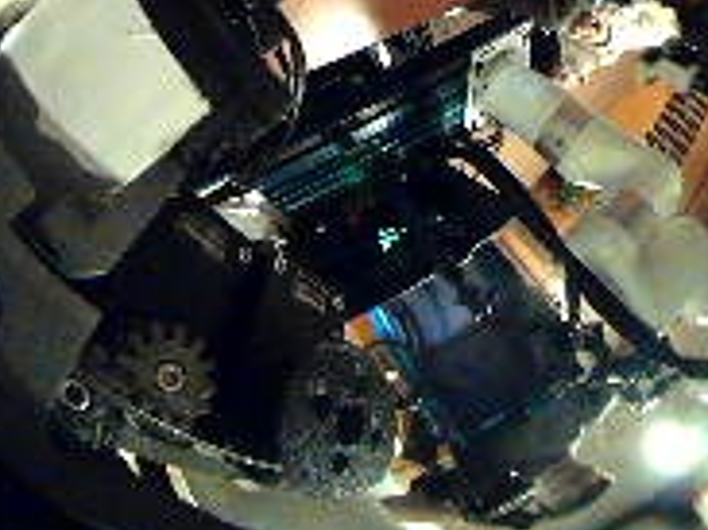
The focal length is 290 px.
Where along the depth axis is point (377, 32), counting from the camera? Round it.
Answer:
17 cm
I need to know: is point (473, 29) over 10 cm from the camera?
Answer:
yes
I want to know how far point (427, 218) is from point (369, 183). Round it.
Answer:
12 cm
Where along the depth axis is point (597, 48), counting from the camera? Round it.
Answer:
57 cm
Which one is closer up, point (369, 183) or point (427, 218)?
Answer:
point (427, 218)
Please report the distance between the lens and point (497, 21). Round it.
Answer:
30 cm
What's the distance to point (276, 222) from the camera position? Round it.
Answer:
44 cm
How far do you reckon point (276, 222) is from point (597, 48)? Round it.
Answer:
101 cm
